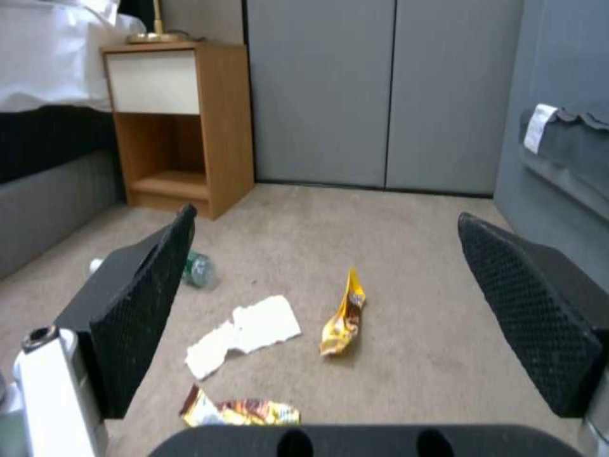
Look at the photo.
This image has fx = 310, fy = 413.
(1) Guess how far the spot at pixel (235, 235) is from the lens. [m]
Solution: 0.990 m
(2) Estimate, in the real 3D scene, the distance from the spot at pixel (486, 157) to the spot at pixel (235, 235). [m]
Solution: 0.955 m
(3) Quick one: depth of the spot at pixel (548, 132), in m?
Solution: 0.715 m
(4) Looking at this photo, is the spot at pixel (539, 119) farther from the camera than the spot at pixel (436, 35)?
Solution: Nope
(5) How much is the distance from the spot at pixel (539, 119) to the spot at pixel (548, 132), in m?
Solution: 0.061 m
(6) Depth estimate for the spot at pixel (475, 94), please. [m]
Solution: 1.114 m
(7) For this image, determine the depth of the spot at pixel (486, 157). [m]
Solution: 1.164 m
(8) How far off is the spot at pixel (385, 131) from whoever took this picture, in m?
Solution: 1.222 m
